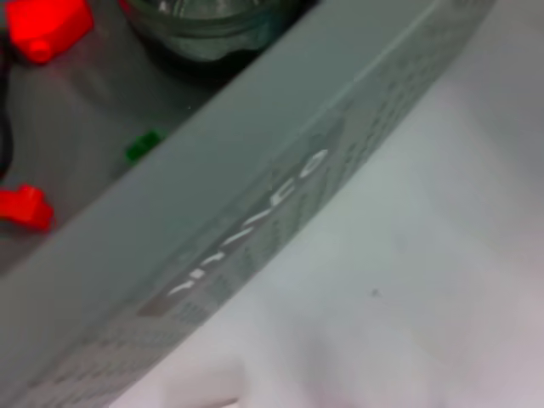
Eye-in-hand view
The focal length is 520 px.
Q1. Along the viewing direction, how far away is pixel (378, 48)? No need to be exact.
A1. Around 61 millimeters.

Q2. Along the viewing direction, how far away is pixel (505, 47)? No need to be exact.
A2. Around 231 millimeters.

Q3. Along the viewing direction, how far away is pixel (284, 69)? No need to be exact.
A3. Around 60 millimeters.

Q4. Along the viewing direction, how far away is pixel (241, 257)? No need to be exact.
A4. Around 138 millimeters.

